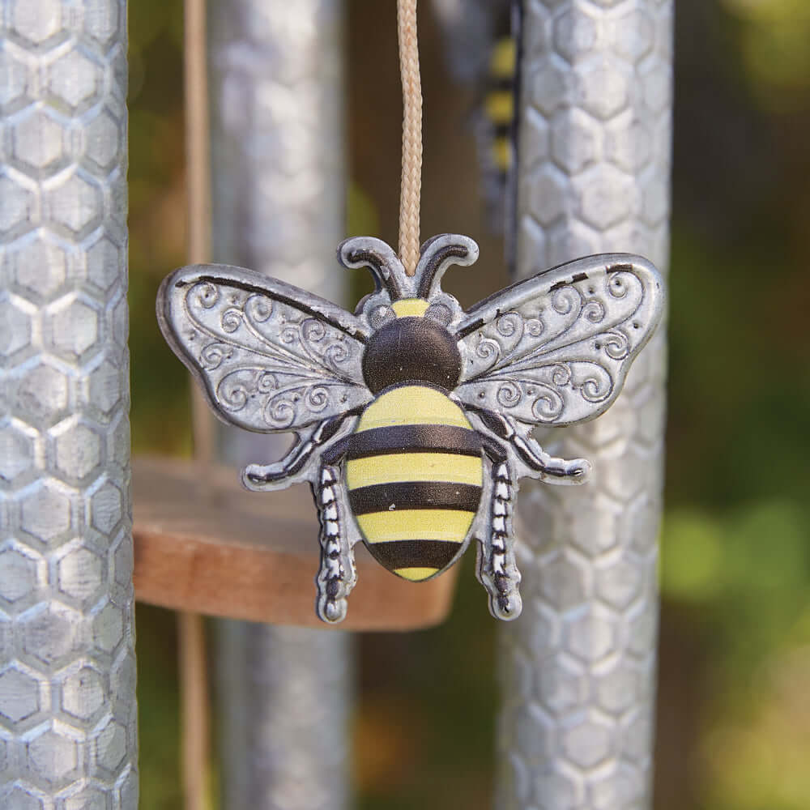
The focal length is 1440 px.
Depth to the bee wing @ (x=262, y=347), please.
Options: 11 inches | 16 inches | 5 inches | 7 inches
7 inches
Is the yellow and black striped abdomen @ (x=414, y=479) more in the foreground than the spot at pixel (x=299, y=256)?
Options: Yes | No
Yes
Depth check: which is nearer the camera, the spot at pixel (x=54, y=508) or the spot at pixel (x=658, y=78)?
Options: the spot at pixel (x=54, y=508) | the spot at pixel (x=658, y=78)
the spot at pixel (x=54, y=508)
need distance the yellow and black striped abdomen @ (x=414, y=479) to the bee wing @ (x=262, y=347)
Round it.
1 inch
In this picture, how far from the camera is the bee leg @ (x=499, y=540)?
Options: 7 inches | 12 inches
7 inches
